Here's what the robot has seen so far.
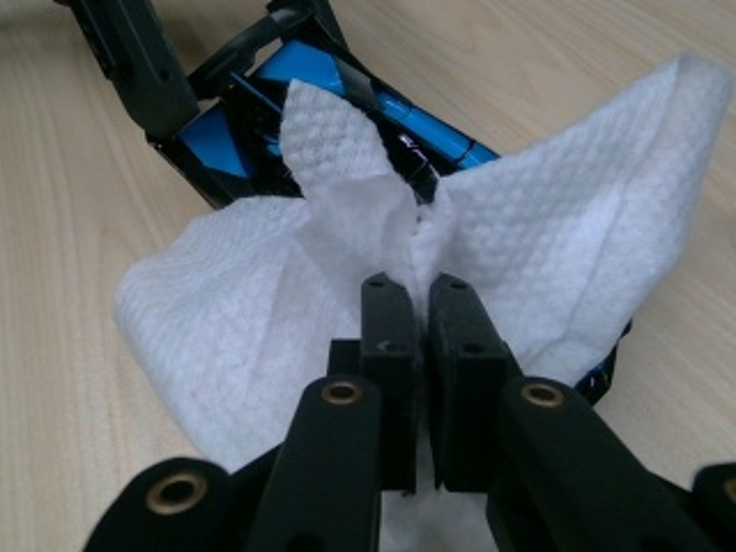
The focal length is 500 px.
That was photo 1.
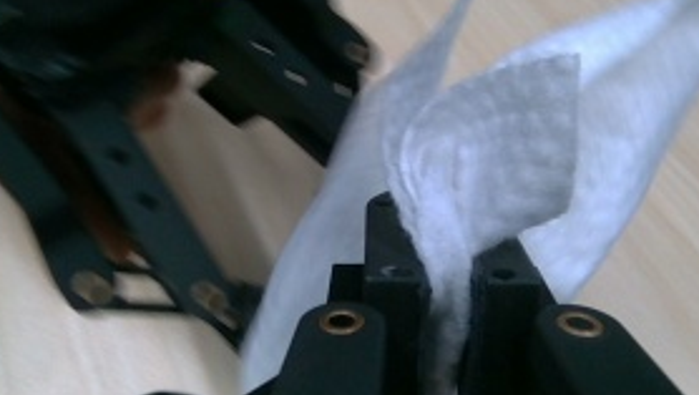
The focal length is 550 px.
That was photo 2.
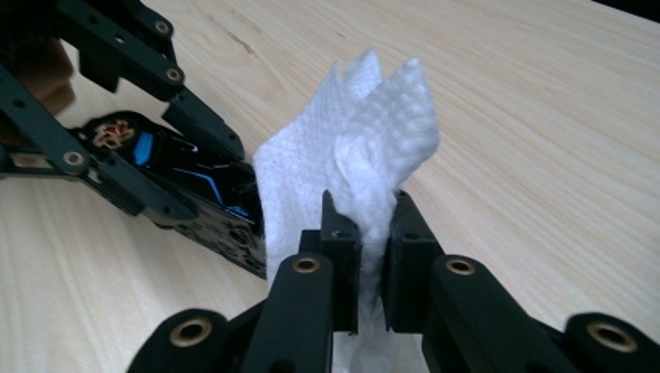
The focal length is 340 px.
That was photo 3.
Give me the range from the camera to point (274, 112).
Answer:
251 mm
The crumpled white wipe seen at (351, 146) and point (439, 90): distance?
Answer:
198 mm
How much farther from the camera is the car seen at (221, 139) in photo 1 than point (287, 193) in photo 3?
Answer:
48 mm
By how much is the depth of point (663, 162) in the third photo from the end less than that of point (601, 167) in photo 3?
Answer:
106 mm
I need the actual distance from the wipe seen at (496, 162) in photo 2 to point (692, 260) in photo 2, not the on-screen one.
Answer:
157 mm
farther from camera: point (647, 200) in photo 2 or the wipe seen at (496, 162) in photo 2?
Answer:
point (647, 200) in photo 2
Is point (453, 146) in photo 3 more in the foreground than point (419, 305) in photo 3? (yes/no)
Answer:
no
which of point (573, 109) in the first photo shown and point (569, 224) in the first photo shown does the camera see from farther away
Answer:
point (573, 109) in the first photo shown
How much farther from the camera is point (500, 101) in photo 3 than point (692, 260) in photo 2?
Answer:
57 mm
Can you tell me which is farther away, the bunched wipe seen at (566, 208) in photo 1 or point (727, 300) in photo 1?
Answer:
point (727, 300) in photo 1
